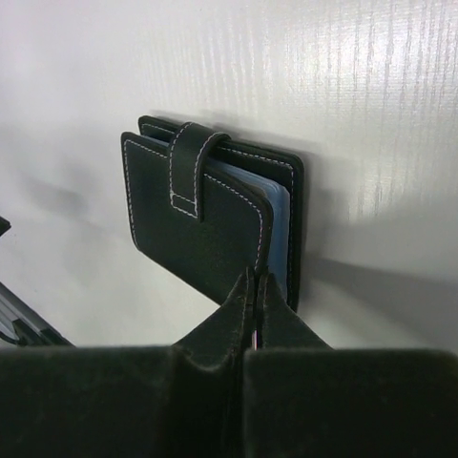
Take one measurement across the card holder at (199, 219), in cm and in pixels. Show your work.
True size ≈ 7.3 cm
Opposite edges: (204, 293), (216, 131)
Size in the image = √((216 − 204)² + (293 − 131)²) = 162 px
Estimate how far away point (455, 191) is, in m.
0.110
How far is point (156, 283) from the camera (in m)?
0.244
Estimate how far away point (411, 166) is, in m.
0.116
